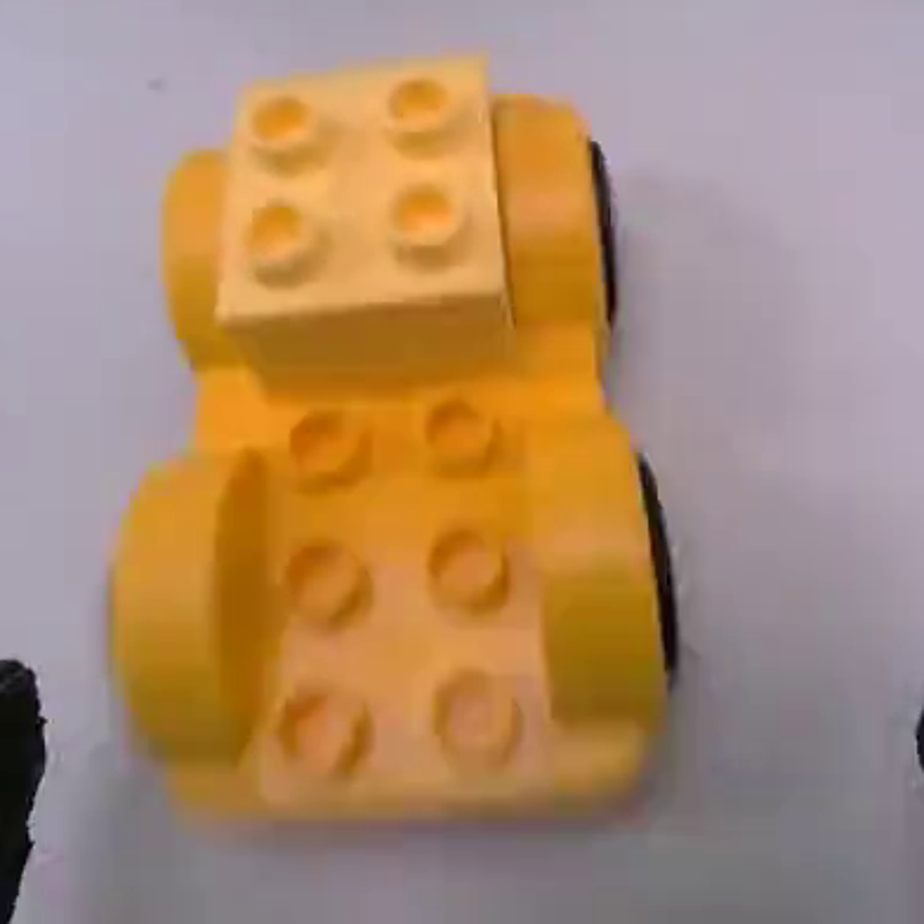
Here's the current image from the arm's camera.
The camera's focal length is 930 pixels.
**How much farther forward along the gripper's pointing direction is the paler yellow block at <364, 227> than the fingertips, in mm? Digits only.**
31

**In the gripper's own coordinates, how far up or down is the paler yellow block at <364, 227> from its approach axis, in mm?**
41 up

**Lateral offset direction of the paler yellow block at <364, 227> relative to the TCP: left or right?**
left

